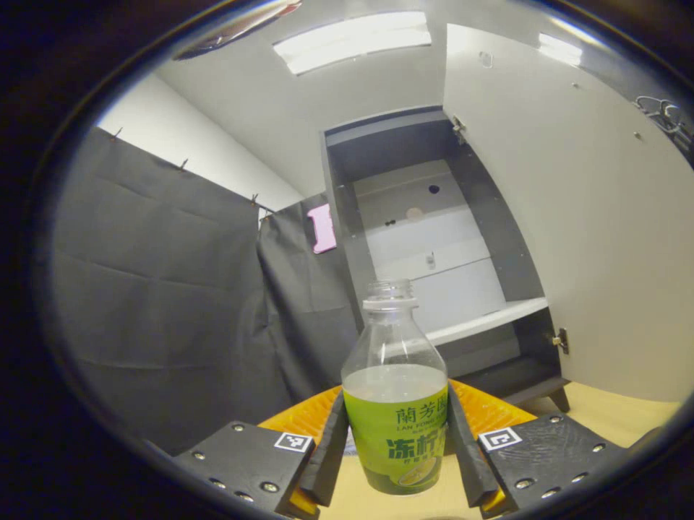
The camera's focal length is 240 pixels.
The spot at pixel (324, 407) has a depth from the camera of 10.4 cm.
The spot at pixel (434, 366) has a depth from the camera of 9.6 cm.
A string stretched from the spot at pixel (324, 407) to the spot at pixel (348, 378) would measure 2.9 cm.
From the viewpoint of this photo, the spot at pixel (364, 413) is 8.9 cm away.
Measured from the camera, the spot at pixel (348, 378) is 10.3 cm away.
